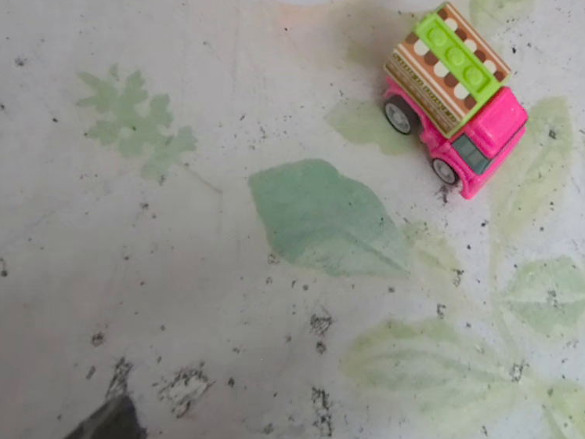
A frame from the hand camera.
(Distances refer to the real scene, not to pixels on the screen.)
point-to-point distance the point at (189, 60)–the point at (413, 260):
8.9 centimeters.
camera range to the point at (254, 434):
15.5 centimeters.
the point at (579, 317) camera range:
17.5 centimeters.
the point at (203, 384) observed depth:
15.4 centimeters.
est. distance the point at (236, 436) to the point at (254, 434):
0.4 centimeters.
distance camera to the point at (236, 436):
15.4 centimeters.
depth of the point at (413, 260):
16.7 centimeters.
